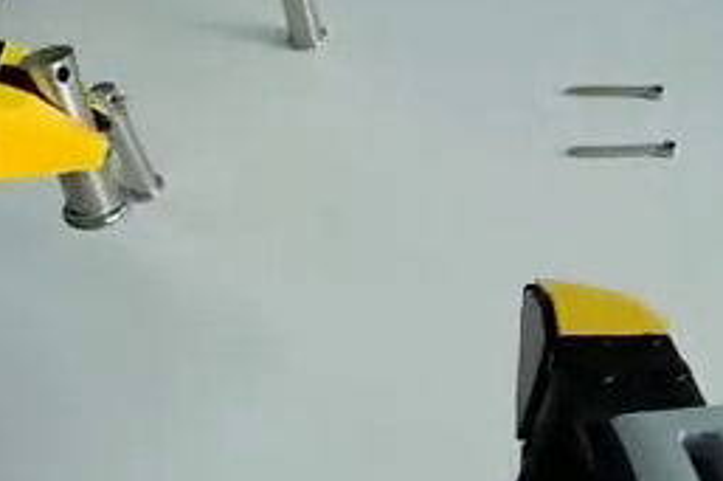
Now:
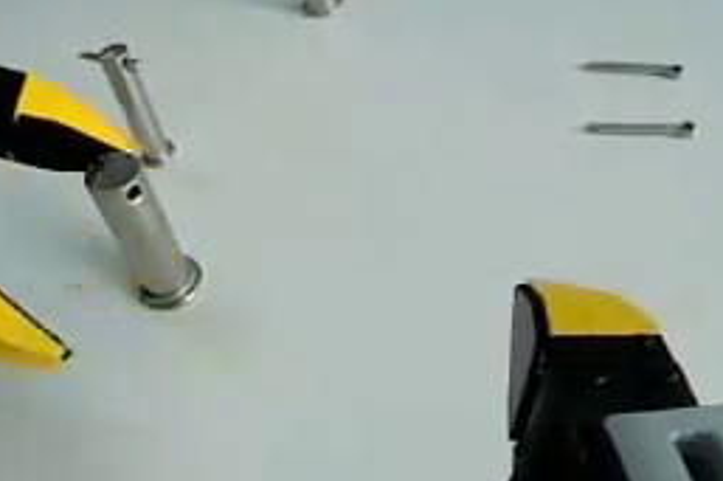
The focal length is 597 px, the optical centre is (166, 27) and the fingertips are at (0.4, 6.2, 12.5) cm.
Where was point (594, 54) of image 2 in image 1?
[576, 79]
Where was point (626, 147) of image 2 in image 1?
[609, 168]
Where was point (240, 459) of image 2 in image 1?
[232, 467]
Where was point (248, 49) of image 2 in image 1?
[235, 83]
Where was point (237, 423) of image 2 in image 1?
[229, 433]
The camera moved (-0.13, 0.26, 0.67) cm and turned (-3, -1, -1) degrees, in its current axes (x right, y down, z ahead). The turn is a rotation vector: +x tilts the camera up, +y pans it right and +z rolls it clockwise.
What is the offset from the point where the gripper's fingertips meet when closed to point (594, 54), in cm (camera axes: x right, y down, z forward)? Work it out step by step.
In image 1: (576, 79)
Lens distortion: too large to triangulate
Depth by eye ≈ 23.9 cm
Right of the camera ≈ 21.1 cm
Down from the camera ≈ 1.4 cm
Offset = (right, down, depth) - fingertips = (21.1, 1.4, 23.9) - (0.4, 6.2, 12.5) = (20.7, -4.8, 11.4) cm
Would the fingertips close on that exact spot? no
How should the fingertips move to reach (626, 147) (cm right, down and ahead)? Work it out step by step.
In image 1: (609, 168)
Lens distortion: too large to triangulate
Depth by eye ≈ 18.8 cm
Right of the camera ≈ 18.9 cm
Down from the camera ≈ 5.0 cm
Offset = (right, down, depth) - fingertips = (18.9, 5.0, 18.8) - (0.4, 6.2, 12.5) = (18.5, -1.2, 6.3) cm
Would the fingertips close on that exact spot? no
